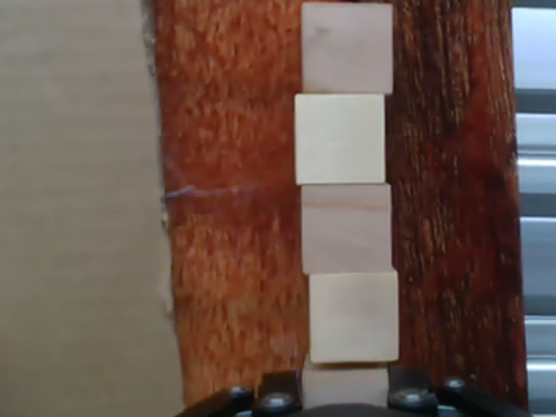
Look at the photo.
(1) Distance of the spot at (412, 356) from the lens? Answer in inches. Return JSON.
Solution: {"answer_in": 10.5}
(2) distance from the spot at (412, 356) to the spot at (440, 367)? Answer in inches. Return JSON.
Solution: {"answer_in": 0.5}
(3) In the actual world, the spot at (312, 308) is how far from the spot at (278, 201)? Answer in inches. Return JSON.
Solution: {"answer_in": 1.8}
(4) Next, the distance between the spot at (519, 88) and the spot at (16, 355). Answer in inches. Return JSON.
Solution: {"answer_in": 8.1}
